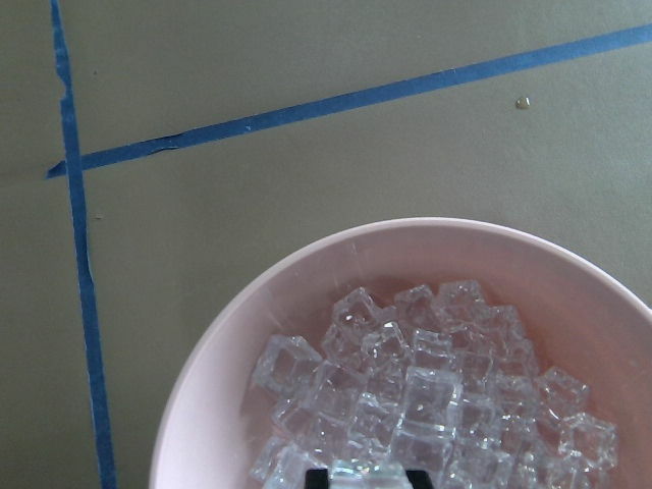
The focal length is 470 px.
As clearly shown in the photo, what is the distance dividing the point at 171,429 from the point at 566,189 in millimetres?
237

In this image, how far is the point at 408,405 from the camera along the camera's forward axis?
0.703 ft

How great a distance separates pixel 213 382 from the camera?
7.65 inches

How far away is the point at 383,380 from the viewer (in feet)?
0.723

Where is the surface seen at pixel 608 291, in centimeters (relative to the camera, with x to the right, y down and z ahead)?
(9.9, 1.7, 16.5)

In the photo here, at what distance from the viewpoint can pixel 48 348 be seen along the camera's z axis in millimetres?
285

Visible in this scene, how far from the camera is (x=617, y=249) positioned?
10.27 inches

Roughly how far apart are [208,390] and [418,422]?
0.094m

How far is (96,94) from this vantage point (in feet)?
1.000

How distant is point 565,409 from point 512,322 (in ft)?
0.145

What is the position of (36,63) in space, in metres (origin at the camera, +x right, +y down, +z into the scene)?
(-0.194, -0.119, 0.312)

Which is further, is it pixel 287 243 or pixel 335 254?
pixel 287 243

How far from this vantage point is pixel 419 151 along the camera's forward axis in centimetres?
27.9

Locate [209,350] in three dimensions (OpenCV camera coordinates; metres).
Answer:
(-0.045, 0.041, 0.180)

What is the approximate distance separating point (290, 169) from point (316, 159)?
0.017 m

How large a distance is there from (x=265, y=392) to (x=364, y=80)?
18.9 cm

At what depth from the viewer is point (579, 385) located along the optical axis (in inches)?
8.50

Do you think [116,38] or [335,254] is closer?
[335,254]

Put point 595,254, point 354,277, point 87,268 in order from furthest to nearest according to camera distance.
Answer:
point 87,268, point 595,254, point 354,277

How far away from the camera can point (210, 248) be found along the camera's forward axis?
284 mm

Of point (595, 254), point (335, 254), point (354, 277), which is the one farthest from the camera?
point (595, 254)

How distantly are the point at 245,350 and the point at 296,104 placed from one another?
15.7 cm

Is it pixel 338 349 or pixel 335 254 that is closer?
pixel 335 254
